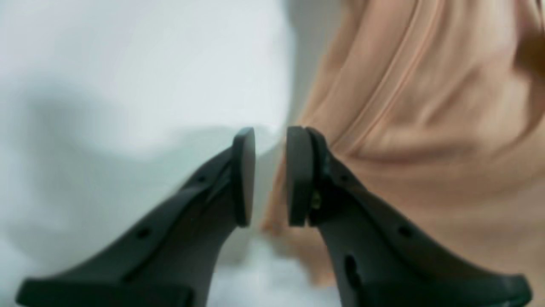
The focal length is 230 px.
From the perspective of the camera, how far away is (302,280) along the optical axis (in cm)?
14.2

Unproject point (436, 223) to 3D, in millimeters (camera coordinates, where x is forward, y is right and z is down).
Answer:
(135, 93, 39)

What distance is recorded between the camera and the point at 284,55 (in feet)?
0.441

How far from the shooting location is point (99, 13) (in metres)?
0.131

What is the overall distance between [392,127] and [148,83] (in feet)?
0.466

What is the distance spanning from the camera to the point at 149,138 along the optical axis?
136 millimetres

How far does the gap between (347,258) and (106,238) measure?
0.140 meters

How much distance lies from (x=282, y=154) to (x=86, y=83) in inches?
4.78

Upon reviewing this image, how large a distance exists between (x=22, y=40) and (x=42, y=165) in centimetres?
7.4

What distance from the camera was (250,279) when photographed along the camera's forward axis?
0.141m

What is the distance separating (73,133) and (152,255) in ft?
0.416

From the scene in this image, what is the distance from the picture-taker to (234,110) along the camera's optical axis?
13.6 cm

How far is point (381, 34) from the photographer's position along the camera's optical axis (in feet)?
0.412

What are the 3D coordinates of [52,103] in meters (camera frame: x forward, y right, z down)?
(0.133, -0.131, -0.031)

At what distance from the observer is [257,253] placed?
141 mm

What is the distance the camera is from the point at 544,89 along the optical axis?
128 millimetres

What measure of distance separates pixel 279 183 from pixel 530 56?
0.160 meters

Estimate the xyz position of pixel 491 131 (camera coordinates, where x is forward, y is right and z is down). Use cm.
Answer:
(12.9, 12.2, -1.4)
